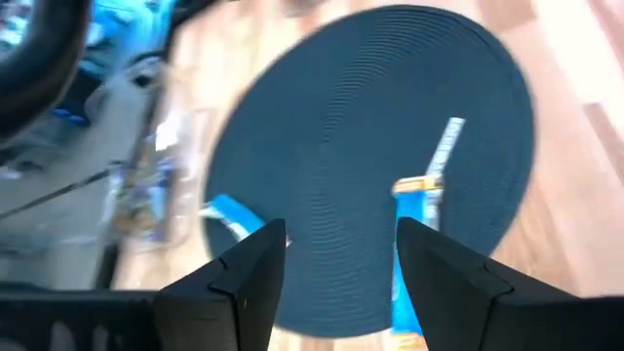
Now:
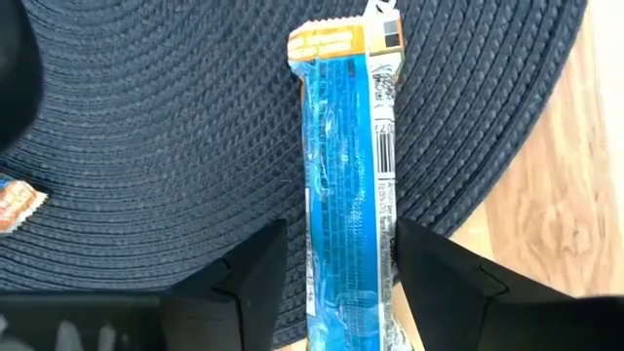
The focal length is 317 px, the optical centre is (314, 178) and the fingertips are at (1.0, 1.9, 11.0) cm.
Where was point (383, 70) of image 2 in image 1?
[432, 195]
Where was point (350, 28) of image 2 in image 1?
[419, 180]
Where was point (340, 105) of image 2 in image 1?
[413, 208]
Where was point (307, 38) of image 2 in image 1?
[401, 184]
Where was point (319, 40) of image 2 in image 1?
[406, 185]
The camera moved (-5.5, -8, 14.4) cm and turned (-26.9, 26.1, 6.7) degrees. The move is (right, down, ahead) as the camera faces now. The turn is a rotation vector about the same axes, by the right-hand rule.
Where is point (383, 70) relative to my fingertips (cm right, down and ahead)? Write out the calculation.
Same point in image 1: (432, 195)
Lens distortion: small
With the camera's turn undone = (432, 195) rotated by (26.9, -26.1, -6.7) degrees = (276, 33)
Disparity in x = 276 - 383 = -107 px
Pixels from centre = 276 - 314 = -38 px
Depth = (focal length × move right - pixels from centre × move ahead) / disparity = (317 × (-5.5) - (-38) × 14.4) / (-107) = (-1743.5 - (-547.2)) / (-107) = -1196.3 / (-107) = 11.2 cm
Right of the camera = (x - centre x) × depth / focal length = (383 - 314) × 11.2 / 317 = 2.4 cm
Down from the camera = (y - centre y) × depth / focal length = (70 - 178) × 11.2 / 317 = -3.8 cm
From the fingertips = (right, down, depth) - fingertips = (2.4, -3.8, 11.2) - (1.0, 1.9, 11.0) = (1.4, -5.7, 0.2) cm
Between the fingers? no
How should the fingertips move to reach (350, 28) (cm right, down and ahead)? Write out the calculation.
Same point in image 1: (419, 180)
Lens distortion: small
With the camera's turn undone = (419, 180) rotated by (26.9, -26.1, -6.7) degrees = (262, 16)
Disparity in x = 262 - 350 = -88 px
Pixels from centre = 262 - 314 = -52 px
Depth = (focal length × move right - pixels from centre × move ahead) / disparity = (317 × (-5.5) - (-52) × 14.4) / (-88) = (-1743.5 - (-748.8)) / (-88) = -994.7 / (-88) = 11.3 cm
Right of the camera = (x - centre x) × depth / focal length = (350 - 314) × 11.3 / 317 = 1.3 cm
Down from the camera = (y - centre y) × depth / focal length = (28 - 178) × 11.3 / 317 = -5.3 cm
From the fingertips = (right, down, depth) - fingertips = (1.3, -5.3, 11.3) - (1.0, 1.9, 11.0) = (0.3, -7.2, 0.3) cm
Between the fingers? no
